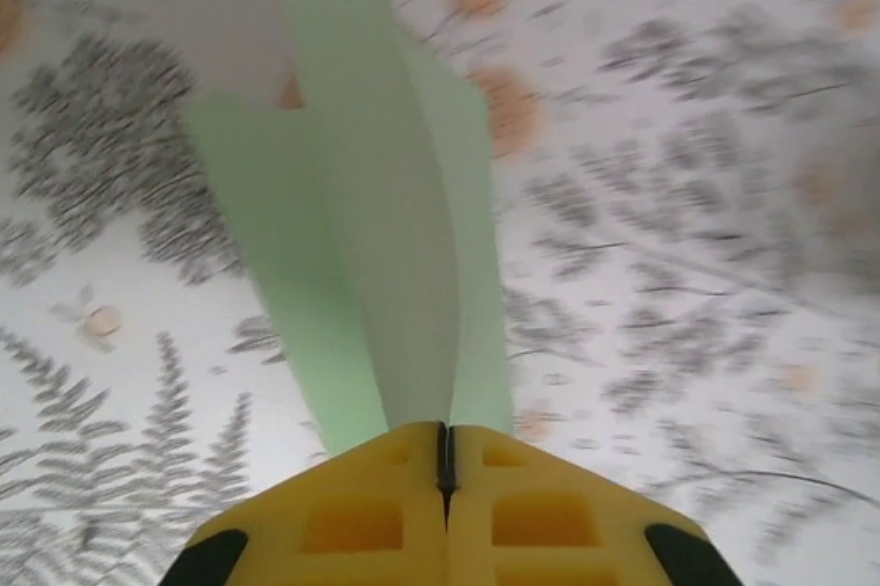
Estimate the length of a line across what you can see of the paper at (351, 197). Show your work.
Physical size ≈ 8.0 cm
Endpoints: (243, 246), (489, 137)
Size in pixels = sqrt((489 - 243)^2 + (246 - 137)^2) = 269 px
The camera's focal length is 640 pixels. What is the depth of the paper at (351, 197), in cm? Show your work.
Distance = focal length * physical size / size in pixels = 640 * 8.0 / 269 = 19.0 cm
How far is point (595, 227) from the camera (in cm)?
20.3
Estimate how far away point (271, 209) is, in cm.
18.4
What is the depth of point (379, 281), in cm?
19.0
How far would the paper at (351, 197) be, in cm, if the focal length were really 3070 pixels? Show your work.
Distance = focal length * physical size / size in pixels = 3070 * 8.0 / 269 = 91.3 cm
